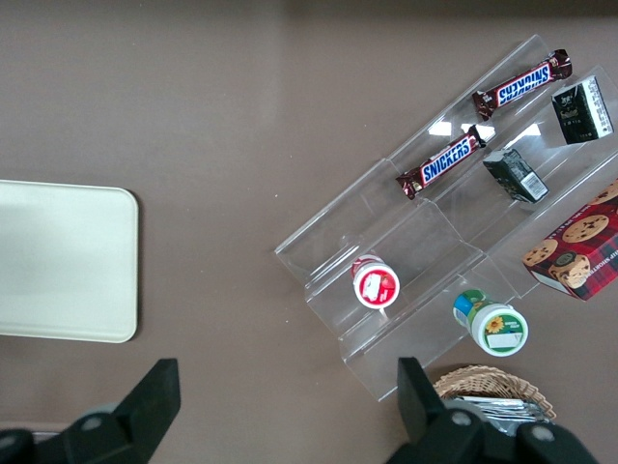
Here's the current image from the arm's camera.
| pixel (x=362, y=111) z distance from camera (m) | 0.586 |
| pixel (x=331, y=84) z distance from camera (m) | 0.582 |
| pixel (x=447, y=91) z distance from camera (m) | 0.578 |
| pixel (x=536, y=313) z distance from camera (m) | 0.608 |
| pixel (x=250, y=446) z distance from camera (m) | 0.663 |
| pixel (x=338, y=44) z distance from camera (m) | 0.574 |
